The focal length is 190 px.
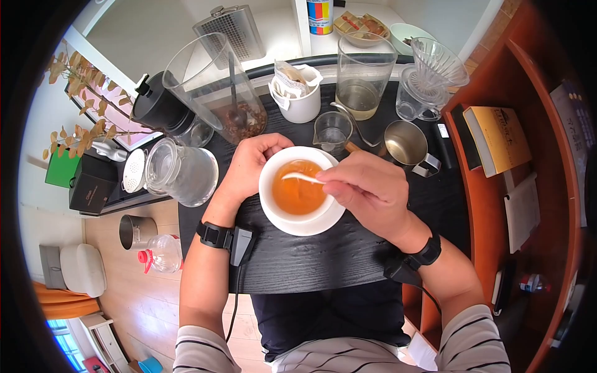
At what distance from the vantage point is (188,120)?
0.272 m

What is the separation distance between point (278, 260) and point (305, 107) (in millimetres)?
264

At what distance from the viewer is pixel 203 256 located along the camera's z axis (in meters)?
0.256

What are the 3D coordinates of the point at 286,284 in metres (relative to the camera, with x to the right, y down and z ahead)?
(-0.040, 0.157, 0.301)

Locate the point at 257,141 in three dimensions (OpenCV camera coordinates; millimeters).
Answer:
(-78, -77, 269)

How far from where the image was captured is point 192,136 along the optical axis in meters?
0.356

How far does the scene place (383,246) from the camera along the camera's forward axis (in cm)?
30.2

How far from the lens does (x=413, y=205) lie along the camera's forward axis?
1.006 ft

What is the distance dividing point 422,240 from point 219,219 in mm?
299

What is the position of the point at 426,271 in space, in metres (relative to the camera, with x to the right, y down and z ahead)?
(0.180, 0.121, 0.236)

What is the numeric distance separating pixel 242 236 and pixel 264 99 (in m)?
0.276

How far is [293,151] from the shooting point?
0.250 meters

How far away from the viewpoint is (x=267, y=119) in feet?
1.145

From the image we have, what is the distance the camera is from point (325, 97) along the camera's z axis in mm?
350

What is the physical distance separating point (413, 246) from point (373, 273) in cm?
9.7

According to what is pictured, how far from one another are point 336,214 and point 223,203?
0.175 m

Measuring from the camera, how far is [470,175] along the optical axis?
14.72 inches
